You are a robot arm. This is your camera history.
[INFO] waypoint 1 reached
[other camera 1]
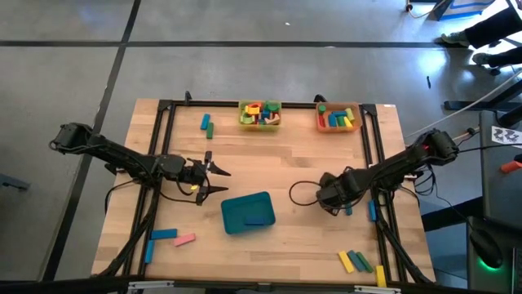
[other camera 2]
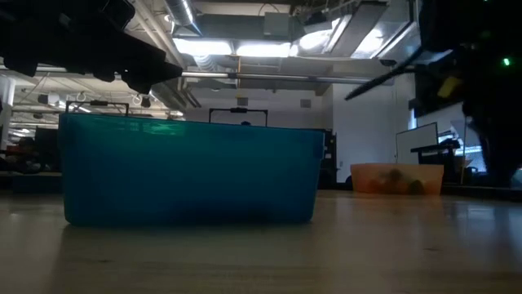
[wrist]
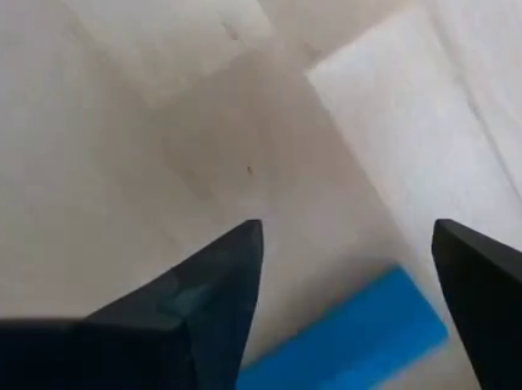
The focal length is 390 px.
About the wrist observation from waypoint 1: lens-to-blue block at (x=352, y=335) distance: 5.6 in.
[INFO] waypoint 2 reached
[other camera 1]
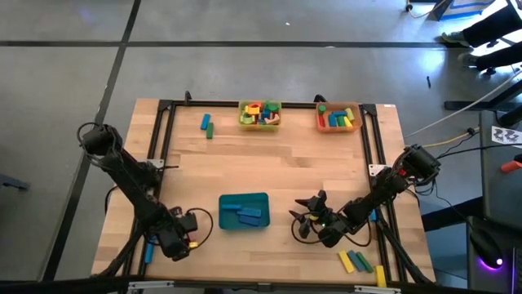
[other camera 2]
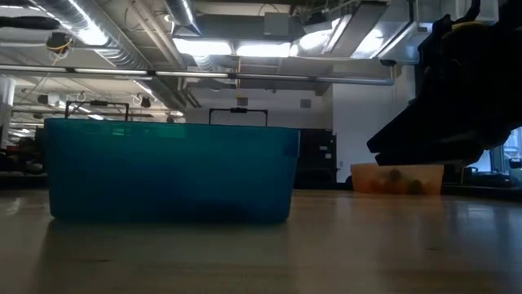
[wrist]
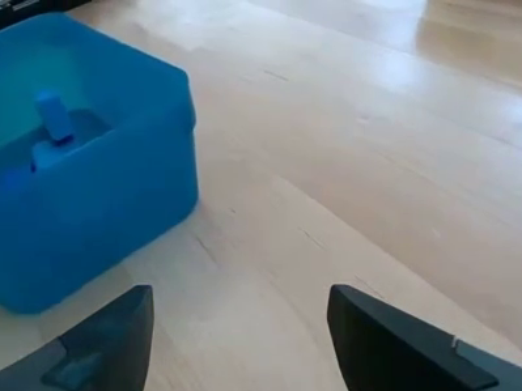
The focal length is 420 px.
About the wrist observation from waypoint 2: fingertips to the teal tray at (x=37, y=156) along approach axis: 6.7 in.
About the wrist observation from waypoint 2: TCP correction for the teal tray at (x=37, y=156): 4.7 in left, 0.4 in up.
